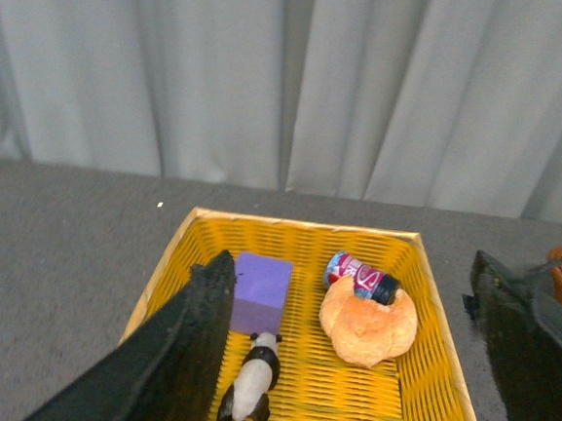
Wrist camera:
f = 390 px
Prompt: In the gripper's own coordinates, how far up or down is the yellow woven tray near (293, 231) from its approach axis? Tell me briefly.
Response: Go 21.0 cm down.

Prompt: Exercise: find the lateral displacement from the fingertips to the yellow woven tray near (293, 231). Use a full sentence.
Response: Compared with the fingertips, the yellow woven tray near (293, 231) sits off to the side by 3.1 cm to the left.

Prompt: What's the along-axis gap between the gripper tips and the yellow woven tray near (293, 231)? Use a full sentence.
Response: The along-axis distance from the fingertips to the yellow woven tray near (293, 231) works out to 30.8 cm.

